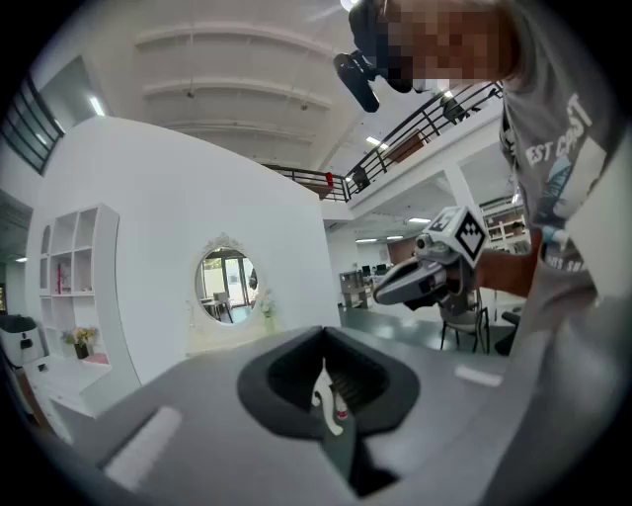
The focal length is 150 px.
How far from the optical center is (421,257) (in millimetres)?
232

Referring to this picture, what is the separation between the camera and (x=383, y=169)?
280.1 cm

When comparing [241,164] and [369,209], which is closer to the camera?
[241,164]

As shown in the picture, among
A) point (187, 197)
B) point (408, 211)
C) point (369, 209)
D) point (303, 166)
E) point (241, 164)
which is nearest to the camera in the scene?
point (187, 197)

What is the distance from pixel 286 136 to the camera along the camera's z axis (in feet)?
14.71

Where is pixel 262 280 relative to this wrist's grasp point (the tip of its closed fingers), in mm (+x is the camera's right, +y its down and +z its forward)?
(-451, 153, 1032)

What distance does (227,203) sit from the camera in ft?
3.62

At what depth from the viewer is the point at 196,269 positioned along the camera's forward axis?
92.1 cm

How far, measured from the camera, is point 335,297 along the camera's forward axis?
57.56 inches

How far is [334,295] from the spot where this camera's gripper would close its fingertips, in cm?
140.6

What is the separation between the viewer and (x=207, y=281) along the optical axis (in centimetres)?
97.5

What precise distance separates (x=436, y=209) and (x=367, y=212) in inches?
104.86

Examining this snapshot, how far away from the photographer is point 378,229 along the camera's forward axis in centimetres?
562.6

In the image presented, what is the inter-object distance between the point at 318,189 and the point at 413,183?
218.3cm

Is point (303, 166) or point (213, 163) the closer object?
point (213, 163)

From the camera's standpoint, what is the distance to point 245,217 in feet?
3.80

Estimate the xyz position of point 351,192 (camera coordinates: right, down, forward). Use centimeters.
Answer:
(97.1, -181.1, 409.2)

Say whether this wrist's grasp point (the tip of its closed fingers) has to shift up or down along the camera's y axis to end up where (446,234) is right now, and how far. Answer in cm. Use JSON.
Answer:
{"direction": "up", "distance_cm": 8.2}

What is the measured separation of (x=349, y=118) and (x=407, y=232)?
549.5 centimetres

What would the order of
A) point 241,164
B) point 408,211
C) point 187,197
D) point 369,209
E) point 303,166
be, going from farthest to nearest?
point 303,166 → point 408,211 → point 369,209 → point 241,164 → point 187,197

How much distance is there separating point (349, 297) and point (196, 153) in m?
5.00

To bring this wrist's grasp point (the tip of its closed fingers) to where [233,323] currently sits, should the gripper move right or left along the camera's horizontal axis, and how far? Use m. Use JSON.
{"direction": "left", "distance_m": 0.647}

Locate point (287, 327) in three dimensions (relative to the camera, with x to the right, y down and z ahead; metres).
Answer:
(-0.251, 0.619, 1.173)

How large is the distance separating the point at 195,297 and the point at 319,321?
1062 millimetres

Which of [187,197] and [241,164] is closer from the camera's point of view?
[187,197]

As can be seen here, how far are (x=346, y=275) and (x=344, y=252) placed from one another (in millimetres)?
780

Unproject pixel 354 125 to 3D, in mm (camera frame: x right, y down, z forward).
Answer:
(1016, -3622, 3335)
